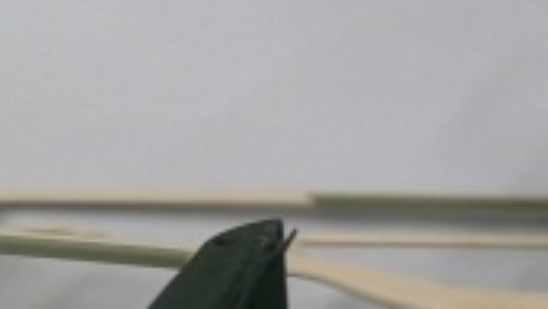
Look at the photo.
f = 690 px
* **range to the spot at (409, 208):** 0.274 m
* **the spot at (332, 36) distance from viewpoint:** 0.389 m
* **the spot at (390, 160) or the spot at (479, 43) farther away:** the spot at (479, 43)
* **the spot at (297, 62) camera range:** 0.372 m
* **point-to-point distance the spot at (33, 202)–the spot at (409, 208):** 0.150 m
* **depth reading for the spot at (33, 202):** 0.301 m
* **distance camera to the spot at (106, 43):** 0.396 m
